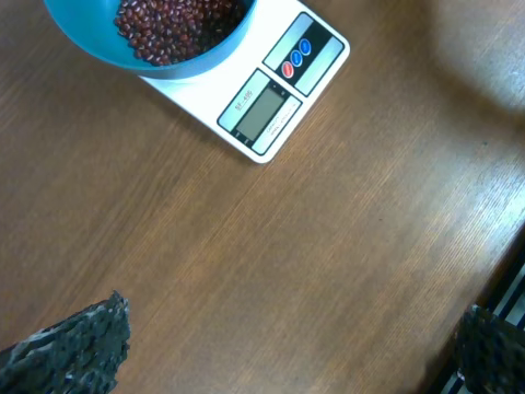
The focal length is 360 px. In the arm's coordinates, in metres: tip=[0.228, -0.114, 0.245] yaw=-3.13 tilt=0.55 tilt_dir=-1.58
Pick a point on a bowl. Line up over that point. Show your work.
Bowl: pixel (83, 16)
Going straight down, the gripper lands at: (293, 257)
Gap right in the image ~ -0.174 m
Gap up in the image ~ 0.196 m
Image right, in the arm's axes = (cos(yaw), sin(yaw)) = (cos(-3.13), sin(-3.13)) = (-1.000, -0.012)
Image up, in the arm's axes = (-sin(yaw), cos(yaw)) = (0.012, -1.000)
Move = gap right * image right + gap up * image up = -0.174 * (-1.000, -0.012) + 0.196 * (0.012, -1.000) = (0.176, -0.194) m
New position = tip + move = (0.228, -0.114) + (0.176, -0.194) = (0.404, -0.308) m
Distance to move = sqrt(0.176**2 + (-0.194)**2) = 0.262 m
Lined up before moving (within 0.02 m)? 0.262 >= 0.02, so no
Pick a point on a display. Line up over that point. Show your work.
Display: pixel (268, 103)
Going straight down, the gripper lands at: (293, 257)
Gap right in the image ~ -0.026 m
Gap up in the image ~ 0.149 m
Image right, in the arm's axes = (cos(yaw), sin(yaw)) = (cos(-3.13), sin(-3.13)) = (-1.000, -0.012)
Image up, in the arm's axes = (-sin(yaw), cos(yaw)) = (0.012, -1.000)
Move = gap right * image right + gap up * image up = -0.026 * (-1.000, -0.012) + 0.149 * (0.012, -1.000) = (0.028, -0.149) m
New position = tip + move = (0.228, -0.114) + (0.028, -0.149) = (0.256, -0.263) m
Distance to move = sqrt(0.028**2 + (-0.149)**2) = 0.152 m
Lined up before moving (within 0.02 m)? 0.152 >= 0.02, so no
